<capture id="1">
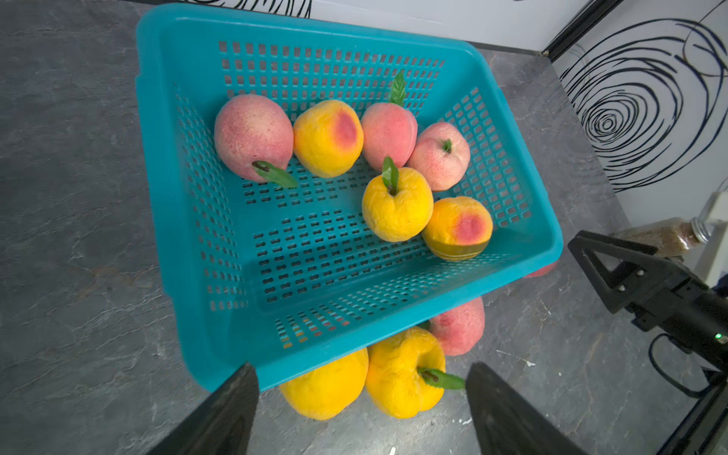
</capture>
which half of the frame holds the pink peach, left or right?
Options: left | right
left
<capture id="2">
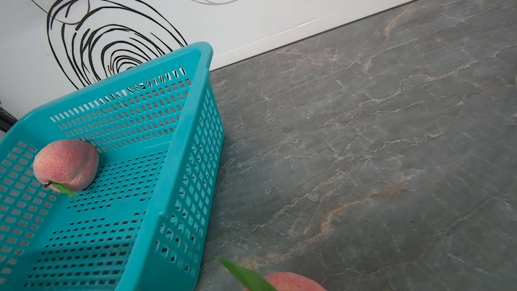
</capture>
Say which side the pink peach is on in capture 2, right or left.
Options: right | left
left
